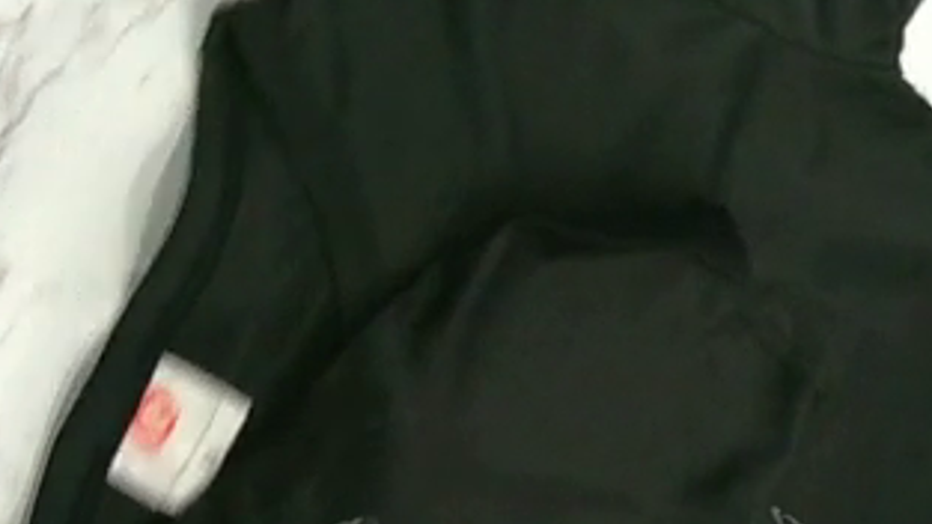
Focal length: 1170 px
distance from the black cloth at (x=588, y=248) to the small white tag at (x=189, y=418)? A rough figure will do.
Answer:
13 cm
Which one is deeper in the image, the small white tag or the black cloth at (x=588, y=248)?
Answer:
The black cloth
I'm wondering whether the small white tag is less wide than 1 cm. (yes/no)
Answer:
No
